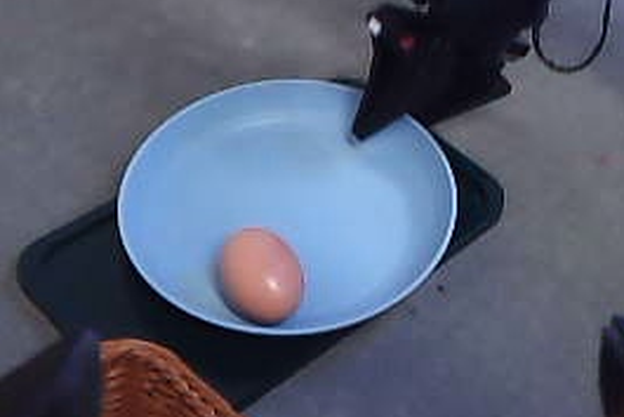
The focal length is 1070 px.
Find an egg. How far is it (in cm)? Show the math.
Pixel: (260, 269)
Edge pixels: (261, 229), (261, 323)
Span in pixels = 323 - 229 = 94 px
Real span ≈ 5.3 cm
Depth = focal length × real span / span in pixels = 1070 × 5.3 / 94 = 60.3 cm
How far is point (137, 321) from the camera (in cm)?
60.0
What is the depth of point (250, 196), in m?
0.675
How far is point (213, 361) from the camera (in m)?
0.582
